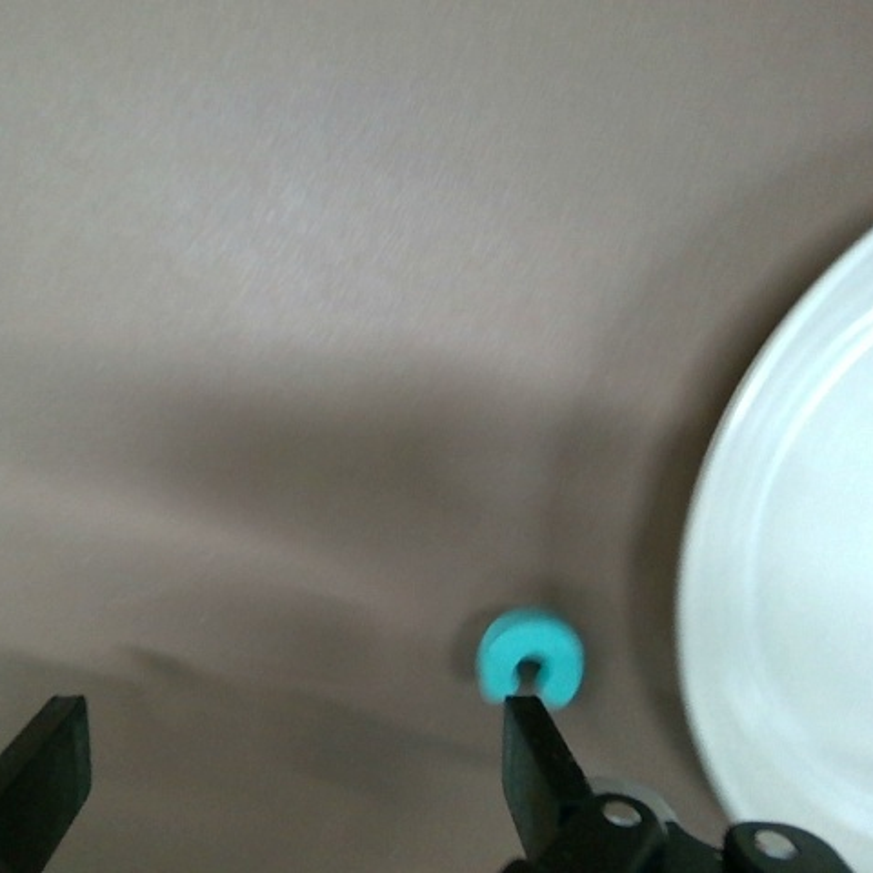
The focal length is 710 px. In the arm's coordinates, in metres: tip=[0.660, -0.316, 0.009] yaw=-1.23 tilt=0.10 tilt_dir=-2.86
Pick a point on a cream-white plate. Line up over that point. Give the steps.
Cream-white plate: pixel (830, 601)
Spot straight below the gripper: (302, 675)
Gap right in the image ≈ 0.133 m
Gap up in the image ≈ 0.018 m
Image right, in the arm's axes = (cos(yaw), sin(yaw)) = (cos(-1.23), sin(-1.23)) = (0.334, -0.942)
Image up, in the arm's axes = (-sin(yaw), cos(yaw)) = (0.942, 0.334)
Move = gap right × image right + gap up × image up = 0.133 × (0.334, -0.942) + 0.018 × (0.942, 0.334) = (0.061, -0.119) m
New position = tip + move = (0.660, -0.316) + (0.061, -0.119) = (0.721, -0.435) m
Distance to move = √(0.061² + (-0.119)²) = 0.134 m
Lined up already (within 0.02 m)? 0.134 ≥ 0.02, so no
